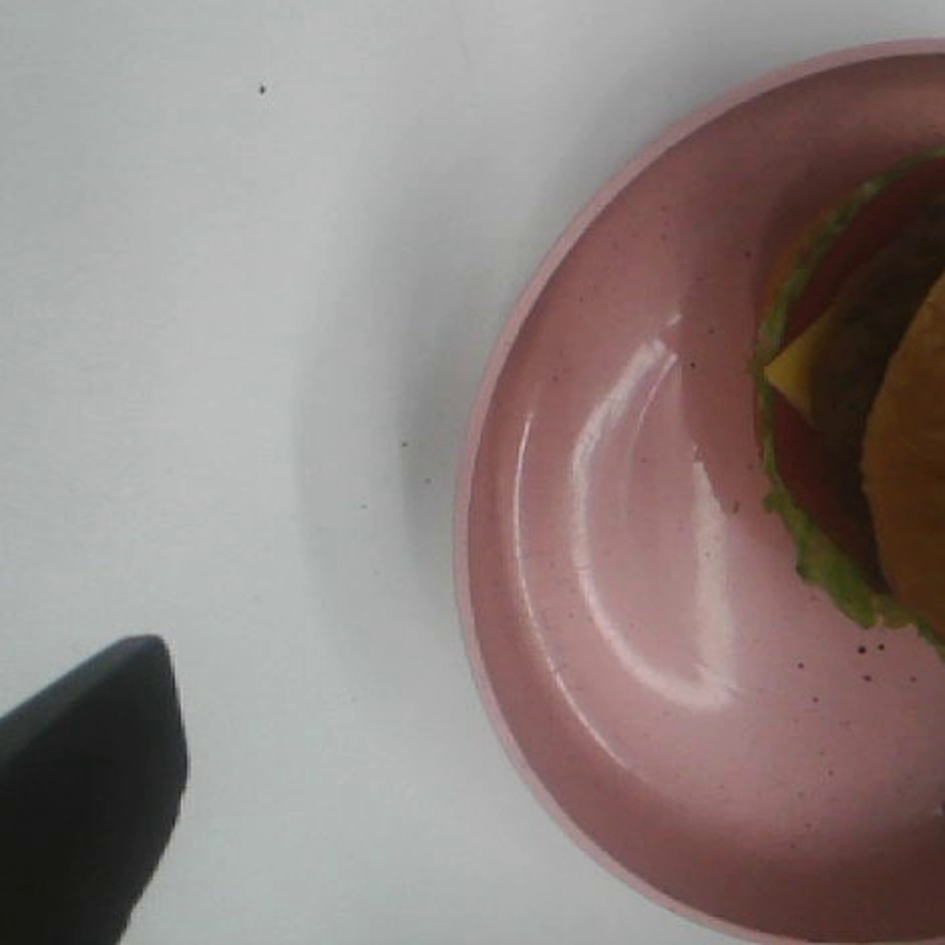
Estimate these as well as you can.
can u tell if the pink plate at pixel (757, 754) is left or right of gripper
It's right for the pink plate at pixel (757, 754).
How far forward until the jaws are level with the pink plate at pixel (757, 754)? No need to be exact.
It's 0.10 meters.
